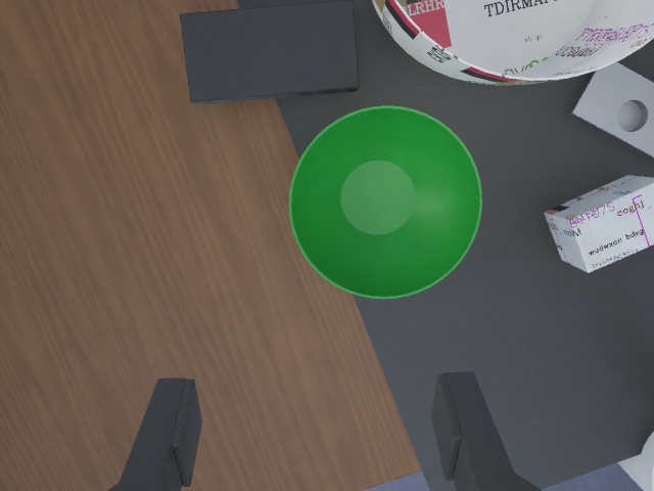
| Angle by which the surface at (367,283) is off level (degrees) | 65° |
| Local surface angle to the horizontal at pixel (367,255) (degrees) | 42° |
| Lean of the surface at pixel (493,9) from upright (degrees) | 90° |
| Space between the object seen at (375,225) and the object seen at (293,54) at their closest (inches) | 0.7 inches |
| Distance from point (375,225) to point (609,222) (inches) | 6.0 inches |
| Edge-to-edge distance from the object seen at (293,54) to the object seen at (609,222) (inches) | 6.2 inches |
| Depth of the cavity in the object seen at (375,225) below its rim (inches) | 1.8 inches |
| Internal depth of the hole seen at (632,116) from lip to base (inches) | 0.3 inches |
